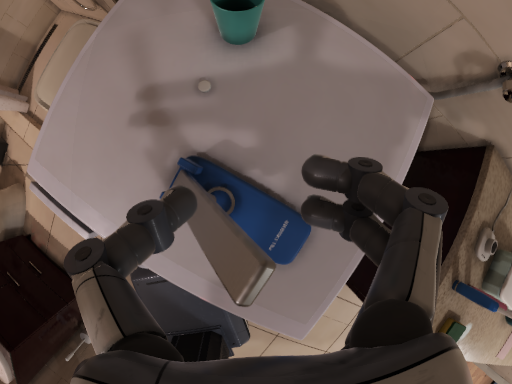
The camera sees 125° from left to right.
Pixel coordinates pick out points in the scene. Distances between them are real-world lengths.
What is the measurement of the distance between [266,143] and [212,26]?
0.666 ft

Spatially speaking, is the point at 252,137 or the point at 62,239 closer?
the point at 252,137

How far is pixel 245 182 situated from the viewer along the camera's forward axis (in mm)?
304

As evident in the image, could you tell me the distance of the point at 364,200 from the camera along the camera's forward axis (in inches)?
3.53

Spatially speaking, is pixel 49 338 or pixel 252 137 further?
pixel 49 338

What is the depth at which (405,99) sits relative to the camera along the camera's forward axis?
0.318 metres

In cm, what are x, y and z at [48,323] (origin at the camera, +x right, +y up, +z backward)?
(-104.3, -66.1, -71.9)

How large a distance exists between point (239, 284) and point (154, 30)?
1.240 feet

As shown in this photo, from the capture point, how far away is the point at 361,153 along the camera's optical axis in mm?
320

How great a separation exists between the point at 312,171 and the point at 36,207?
1.808 m

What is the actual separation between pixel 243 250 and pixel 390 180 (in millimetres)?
84

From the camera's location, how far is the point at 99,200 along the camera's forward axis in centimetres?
30.3

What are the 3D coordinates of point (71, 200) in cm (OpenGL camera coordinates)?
(-30.0, -1.4, -30.1)

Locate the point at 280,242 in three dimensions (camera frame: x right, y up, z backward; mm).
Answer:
(33, -68, -311)

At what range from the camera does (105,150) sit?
29.8cm

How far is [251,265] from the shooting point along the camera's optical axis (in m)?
0.118

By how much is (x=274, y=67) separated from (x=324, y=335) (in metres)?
1.526

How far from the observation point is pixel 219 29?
27.1 cm

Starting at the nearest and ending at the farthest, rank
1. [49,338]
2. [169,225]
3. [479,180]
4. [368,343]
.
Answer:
[368,343], [169,225], [479,180], [49,338]

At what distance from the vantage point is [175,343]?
86.4 cm

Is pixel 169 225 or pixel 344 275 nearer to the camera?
pixel 169 225

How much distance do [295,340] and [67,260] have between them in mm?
1539

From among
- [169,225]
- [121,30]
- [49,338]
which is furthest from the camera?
[49,338]
